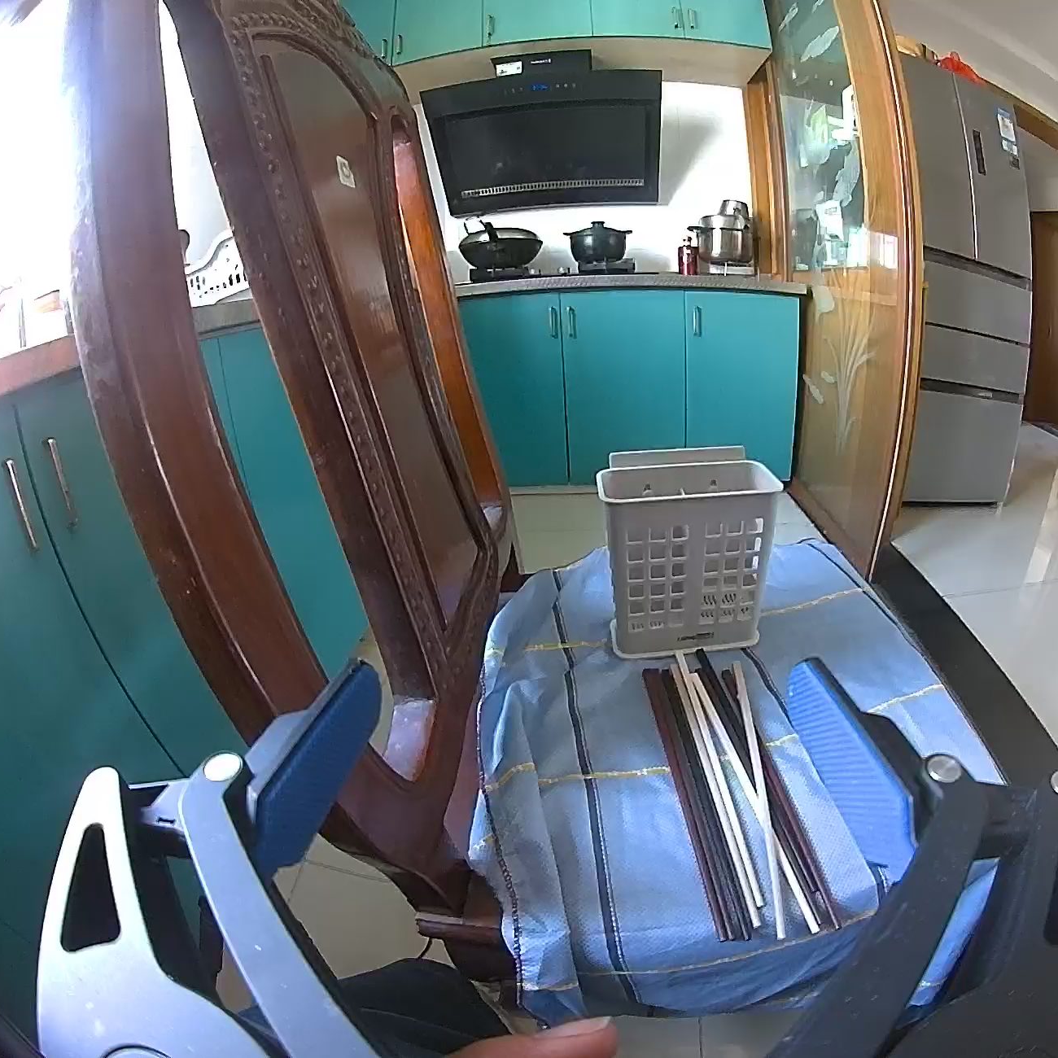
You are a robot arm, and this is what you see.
Edge to edge, the white slotted utensil basket at x=691, y=516 spans 13.3 centimeters.
The range from the camera to the white chopstick at x=741, y=684 is 37.7 centimeters.
Comparing the blue cloth at x=583, y=850 with the white slotted utensil basket at x=691, y=516, the object at greater depth is the white slotted utensil basket.
